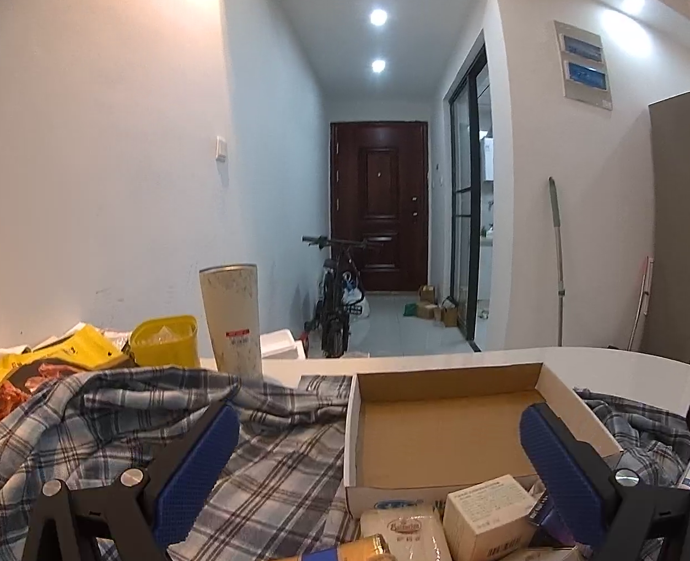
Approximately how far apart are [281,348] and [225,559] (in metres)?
1.229

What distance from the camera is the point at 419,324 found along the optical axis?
3.061 meters

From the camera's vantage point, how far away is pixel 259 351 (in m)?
0.469

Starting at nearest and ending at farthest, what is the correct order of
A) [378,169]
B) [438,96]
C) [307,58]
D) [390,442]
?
[390,442], [307,58], [438,96], [378,169]

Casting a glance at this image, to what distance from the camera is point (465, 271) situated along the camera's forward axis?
2709mm

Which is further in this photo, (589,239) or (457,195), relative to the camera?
(457,195)

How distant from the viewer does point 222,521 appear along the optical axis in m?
0.209

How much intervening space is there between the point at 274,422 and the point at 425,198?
4.023 metres

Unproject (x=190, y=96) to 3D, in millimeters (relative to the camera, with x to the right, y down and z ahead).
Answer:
(-554, -647, 976)

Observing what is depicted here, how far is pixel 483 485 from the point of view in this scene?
18.5 cm

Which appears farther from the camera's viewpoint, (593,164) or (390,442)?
(593,164)

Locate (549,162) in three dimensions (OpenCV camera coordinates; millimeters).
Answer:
(951, -587, 1335)

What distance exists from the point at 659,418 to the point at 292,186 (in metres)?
2.479

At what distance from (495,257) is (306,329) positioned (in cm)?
160.4

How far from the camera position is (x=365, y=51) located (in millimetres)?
2491

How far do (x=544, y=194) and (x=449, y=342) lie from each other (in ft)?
5.001

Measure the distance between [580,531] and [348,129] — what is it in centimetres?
439.4

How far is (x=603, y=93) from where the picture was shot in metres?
1.209

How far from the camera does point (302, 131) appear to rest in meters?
2.628

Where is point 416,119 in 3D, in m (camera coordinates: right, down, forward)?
(0.849, -2.031, 3.843)

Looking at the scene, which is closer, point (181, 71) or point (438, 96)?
point (181, 71)

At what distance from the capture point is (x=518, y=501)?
0.162 m

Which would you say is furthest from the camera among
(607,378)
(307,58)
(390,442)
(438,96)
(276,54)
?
(438,96)
